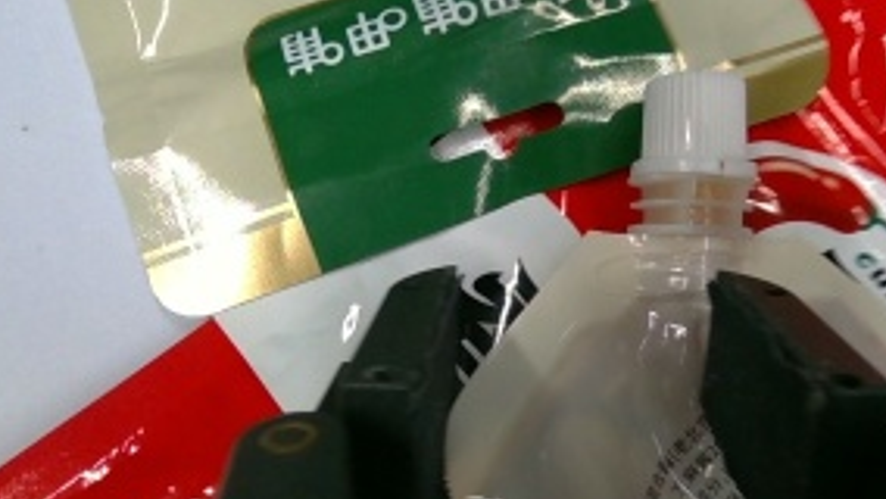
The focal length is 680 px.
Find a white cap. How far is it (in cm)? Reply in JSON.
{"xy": [694, 116], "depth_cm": 9.5}
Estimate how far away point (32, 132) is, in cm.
11.9
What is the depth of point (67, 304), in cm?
11.6
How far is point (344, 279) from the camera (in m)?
0.12
